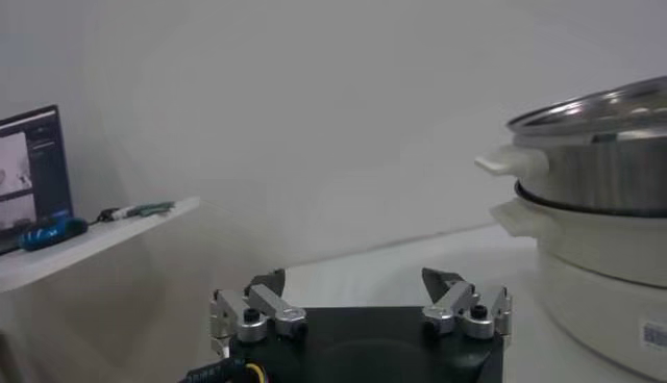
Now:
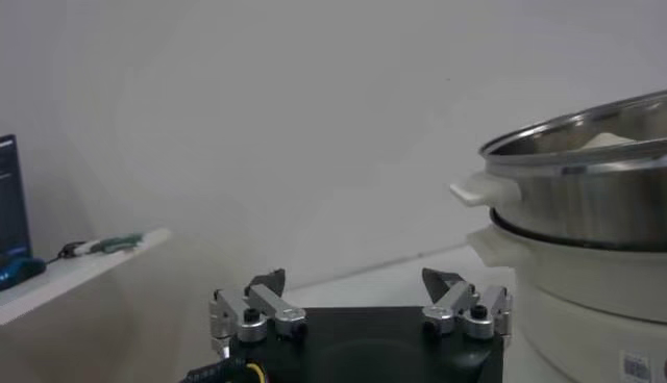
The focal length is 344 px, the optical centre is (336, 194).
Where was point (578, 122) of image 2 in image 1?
[613, 99]
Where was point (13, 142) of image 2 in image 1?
[55, 112]
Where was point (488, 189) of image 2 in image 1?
[515, 159]
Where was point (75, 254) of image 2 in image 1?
[113, 218]
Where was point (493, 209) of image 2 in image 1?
[518, 182]
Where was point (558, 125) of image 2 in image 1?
[591, 102]
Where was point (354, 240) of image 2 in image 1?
[376, 217]
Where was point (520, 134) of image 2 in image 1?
[550, 111]
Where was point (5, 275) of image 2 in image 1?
[54, 231]
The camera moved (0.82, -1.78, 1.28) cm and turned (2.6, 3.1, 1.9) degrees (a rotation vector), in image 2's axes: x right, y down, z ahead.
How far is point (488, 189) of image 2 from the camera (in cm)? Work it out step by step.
In image 1: (515, 159)
Lens distortion: small
Corrected for the turn = (515, 159) rotated by (-2.6, -3.1, -1.9) degrees = (490, 170)
Shift in y = 170 - 189 = -19 px
Pixels from centre = 170 - 194 = -24 px
Depth = (focal length * move down - pixels from centre * move ahead) / shift = (344 * (-1.78) - (-24) * 1.28) / (-19) = (-612.32 - (-30.72)) / (-19) = -581.6 / (-19) = 30.6 cm
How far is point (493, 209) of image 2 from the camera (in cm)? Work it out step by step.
In image 1: (518, 182)
Lens distortion: small
Corrected for the turn = (518, 182) rotated by (-2.6, -3.1, -1.9) degrees = (494, 192)
Shift in y = 192 - 209 = -17 px
Pixels from centre = 192 - 194 = -2 px
Depth = (focal length * move down - pixels from centre * move ahead) / shift = (344 * (-1.78) - (-2) * 1.28) / (-17) = (-612.32 - (-2.56)) / (-17) = -609.76 / (-17) = 35.9 cm
